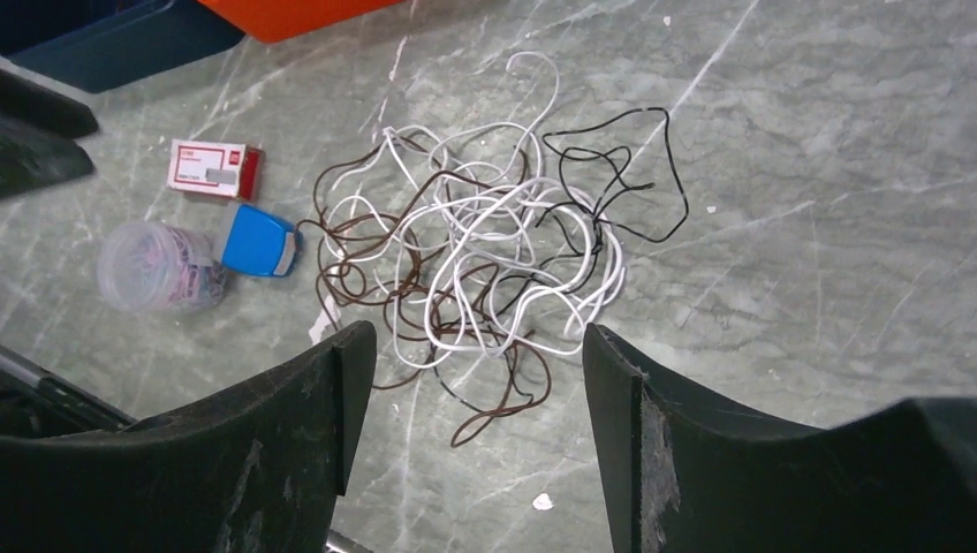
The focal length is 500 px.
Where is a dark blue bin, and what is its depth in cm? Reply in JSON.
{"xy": [96, 43], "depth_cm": 35.1}
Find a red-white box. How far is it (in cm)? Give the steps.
Position in the image: (212, 166)
Edge pixels: (209, 195), (218, 143)
Apparent span = √((218 - 209)² + (195 - 143)²) = 53 px
True span ≈ 3.8 cm
Depth = focal length · true span / apparent span = 500 · 3.8 / 53 = 35.8 cm
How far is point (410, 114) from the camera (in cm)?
32.0
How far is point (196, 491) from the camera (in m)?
0.062
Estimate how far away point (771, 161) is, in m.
0.252
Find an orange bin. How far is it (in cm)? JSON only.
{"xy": [270, 23], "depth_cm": 34.1}
